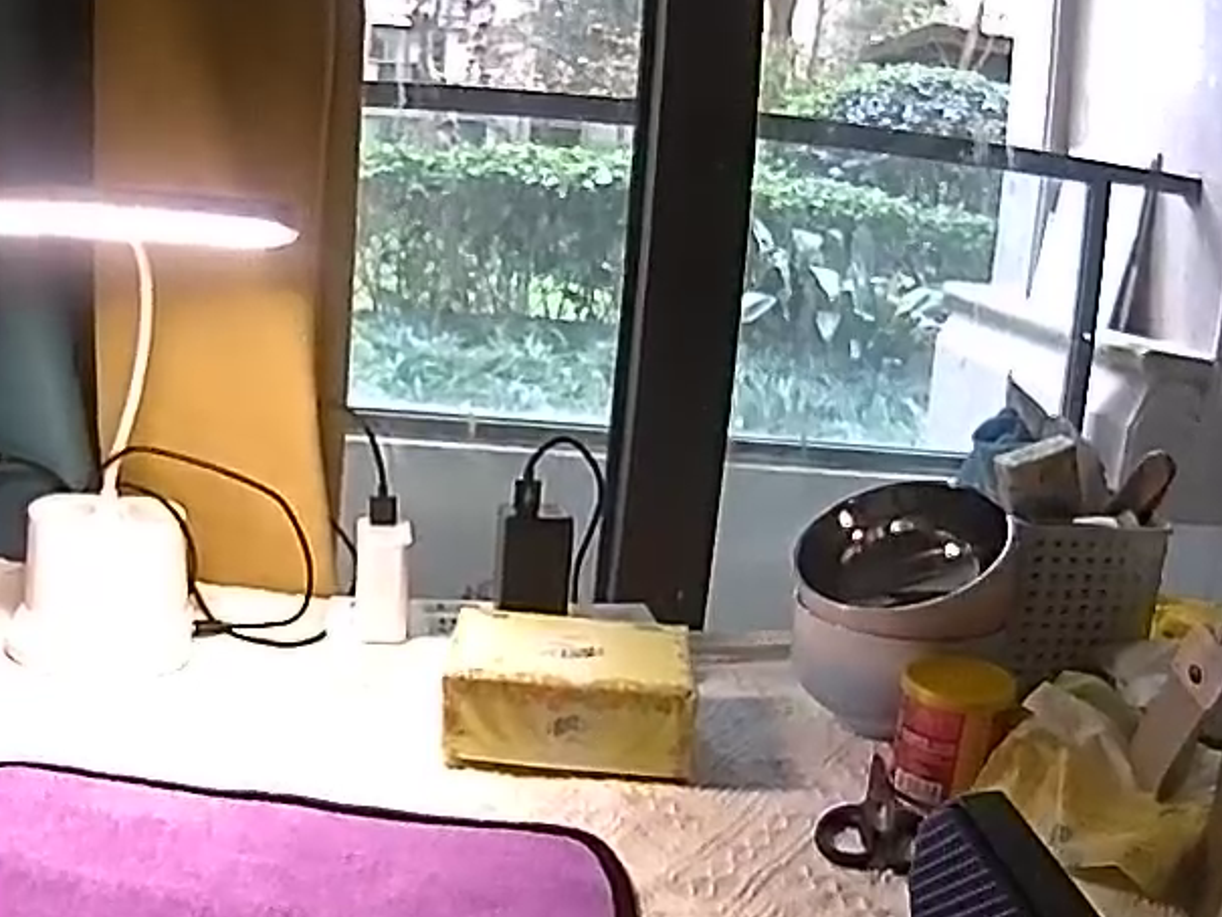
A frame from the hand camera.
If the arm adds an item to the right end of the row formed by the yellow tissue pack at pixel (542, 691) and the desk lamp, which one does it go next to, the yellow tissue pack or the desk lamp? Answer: the yellow tissue pack
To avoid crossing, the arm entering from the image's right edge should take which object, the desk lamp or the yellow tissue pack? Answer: the yellow tissue pack
